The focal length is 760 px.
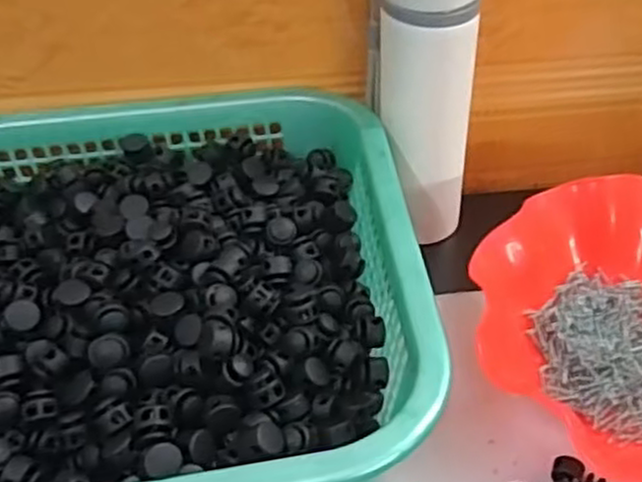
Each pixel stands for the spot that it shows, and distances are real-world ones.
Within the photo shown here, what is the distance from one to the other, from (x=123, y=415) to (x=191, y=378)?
34mm

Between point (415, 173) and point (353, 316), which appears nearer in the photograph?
point (353, 316)

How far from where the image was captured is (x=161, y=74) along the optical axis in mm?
504

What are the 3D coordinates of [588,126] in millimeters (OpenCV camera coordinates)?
(210, -89, 574)

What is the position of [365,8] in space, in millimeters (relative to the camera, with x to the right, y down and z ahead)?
(31, -147, 489)

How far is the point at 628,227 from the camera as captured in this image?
1.569 ft

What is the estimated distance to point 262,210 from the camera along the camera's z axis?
0.454 meters

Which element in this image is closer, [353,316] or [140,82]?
[353,316]

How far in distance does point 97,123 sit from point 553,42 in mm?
308

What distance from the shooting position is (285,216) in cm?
45.4

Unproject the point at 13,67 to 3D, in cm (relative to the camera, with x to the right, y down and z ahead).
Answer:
(-18.3, -10.4, 49.6)

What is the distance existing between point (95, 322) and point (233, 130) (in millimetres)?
174

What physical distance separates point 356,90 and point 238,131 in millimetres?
83

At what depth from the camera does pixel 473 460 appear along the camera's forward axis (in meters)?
0.409

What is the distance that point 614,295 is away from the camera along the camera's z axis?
1.538 feet

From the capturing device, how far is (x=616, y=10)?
506 mm

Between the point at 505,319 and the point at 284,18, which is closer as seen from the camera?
the point at 505,319

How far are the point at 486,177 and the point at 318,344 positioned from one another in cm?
25.8

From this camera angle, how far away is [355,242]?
45.7cm

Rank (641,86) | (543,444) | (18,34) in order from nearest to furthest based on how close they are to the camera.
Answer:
(543,444), (18,34), (641,86)

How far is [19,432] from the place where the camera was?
385 mm

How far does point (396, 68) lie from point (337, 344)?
186mm

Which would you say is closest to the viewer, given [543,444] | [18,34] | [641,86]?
[543,444]
